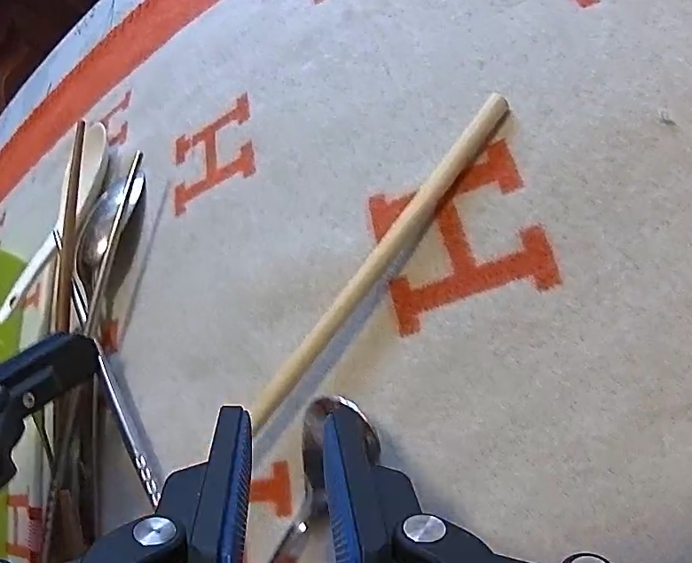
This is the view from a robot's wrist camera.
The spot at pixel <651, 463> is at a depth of 3.9 inches.
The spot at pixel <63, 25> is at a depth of 32.8 inches.
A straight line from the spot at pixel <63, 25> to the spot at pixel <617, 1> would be 39.6 inches long.
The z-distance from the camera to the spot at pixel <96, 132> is 11.0 inches.
